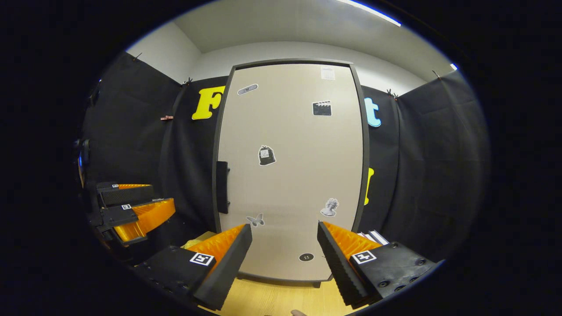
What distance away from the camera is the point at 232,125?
0.345m

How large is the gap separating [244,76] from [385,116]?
0.953 metres

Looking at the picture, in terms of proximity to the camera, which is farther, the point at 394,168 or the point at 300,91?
the point at 394,168

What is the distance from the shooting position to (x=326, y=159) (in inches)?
11.81

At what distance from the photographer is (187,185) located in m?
0.855

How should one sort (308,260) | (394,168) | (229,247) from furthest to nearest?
1. (394,168)
2. (308,260)
3. (229,247)

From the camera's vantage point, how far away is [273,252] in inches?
12.25

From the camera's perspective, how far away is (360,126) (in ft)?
0.930

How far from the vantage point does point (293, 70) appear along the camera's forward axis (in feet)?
1.068

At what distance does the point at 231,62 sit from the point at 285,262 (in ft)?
5.771

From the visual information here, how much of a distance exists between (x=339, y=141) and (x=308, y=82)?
0.646 ft

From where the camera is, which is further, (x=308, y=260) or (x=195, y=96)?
(x=195, y=96)

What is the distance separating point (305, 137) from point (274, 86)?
18.6cm

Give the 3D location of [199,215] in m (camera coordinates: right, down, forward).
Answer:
(-0.609, 0.452, 0.843)

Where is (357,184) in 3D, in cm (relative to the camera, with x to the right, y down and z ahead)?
(17.1, 5.8, 28.2)

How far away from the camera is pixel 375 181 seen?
0.784m

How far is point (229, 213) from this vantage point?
0.331 m

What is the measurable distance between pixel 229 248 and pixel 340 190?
0.268 m

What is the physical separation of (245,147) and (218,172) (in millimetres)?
96

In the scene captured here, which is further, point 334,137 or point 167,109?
point 167,109

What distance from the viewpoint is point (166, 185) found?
821mm

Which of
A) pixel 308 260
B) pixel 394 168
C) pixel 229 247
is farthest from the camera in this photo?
pixel 394 168

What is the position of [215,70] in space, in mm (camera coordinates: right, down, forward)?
(-681, -1060, 1034)
